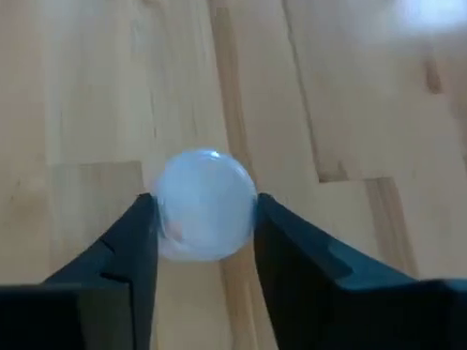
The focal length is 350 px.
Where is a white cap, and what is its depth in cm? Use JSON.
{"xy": [205, 193], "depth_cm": 10.5}
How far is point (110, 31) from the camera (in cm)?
18.0
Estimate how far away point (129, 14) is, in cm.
18.3
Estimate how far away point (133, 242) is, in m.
0.074
